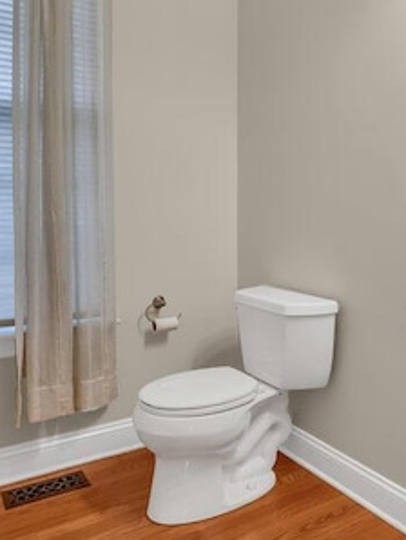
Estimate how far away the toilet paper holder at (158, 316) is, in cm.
232.0
